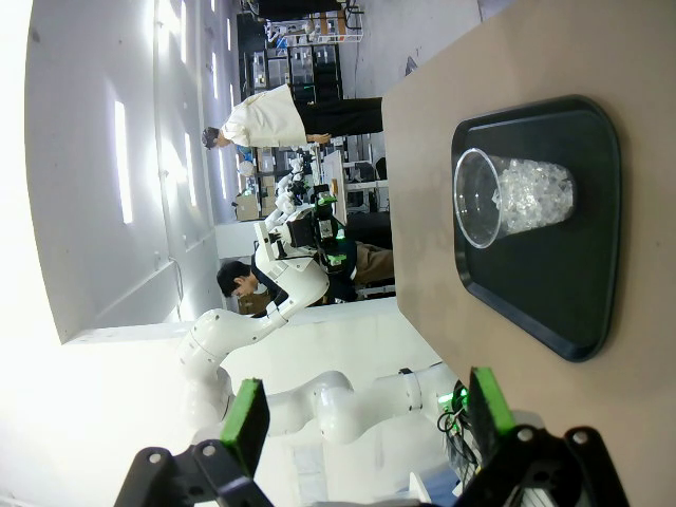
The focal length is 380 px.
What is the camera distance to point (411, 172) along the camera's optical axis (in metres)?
0.790

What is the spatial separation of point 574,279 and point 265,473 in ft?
7.042

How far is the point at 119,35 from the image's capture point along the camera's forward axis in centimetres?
273.2

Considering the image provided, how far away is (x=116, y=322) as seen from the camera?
2698mm

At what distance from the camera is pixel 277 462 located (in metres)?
1.987

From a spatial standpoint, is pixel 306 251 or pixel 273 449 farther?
pixel 273 449

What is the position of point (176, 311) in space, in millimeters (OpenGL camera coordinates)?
(-1831, -512, -4050)

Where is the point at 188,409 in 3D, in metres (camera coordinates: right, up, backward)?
(-0.333, -0.320, -0.764)

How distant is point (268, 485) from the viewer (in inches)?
78.49

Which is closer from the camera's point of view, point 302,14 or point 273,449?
point 273,449

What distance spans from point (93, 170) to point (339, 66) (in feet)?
16.143

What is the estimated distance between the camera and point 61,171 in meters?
2.027

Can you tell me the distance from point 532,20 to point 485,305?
406 mm

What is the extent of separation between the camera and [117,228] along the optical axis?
2.839 m

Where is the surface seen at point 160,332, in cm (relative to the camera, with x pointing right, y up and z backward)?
(-99.8, -37.1, -195.7)

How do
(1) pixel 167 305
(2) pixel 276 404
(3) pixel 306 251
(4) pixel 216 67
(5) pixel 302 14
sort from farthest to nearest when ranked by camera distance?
(4) pixel 216 67, (5) pixel 302 14, (1) pixel 167 305, (2) pixel 276 404, (3) pixel 306 251

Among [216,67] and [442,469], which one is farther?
[216,67]

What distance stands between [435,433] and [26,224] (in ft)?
8.804

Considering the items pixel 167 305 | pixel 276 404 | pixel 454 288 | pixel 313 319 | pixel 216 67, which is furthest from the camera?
pixel 216 67

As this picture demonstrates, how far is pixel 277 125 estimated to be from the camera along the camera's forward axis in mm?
2759

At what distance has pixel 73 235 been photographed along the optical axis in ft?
7.116

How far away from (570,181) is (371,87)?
4.496 m

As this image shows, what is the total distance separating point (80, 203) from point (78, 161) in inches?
12.50
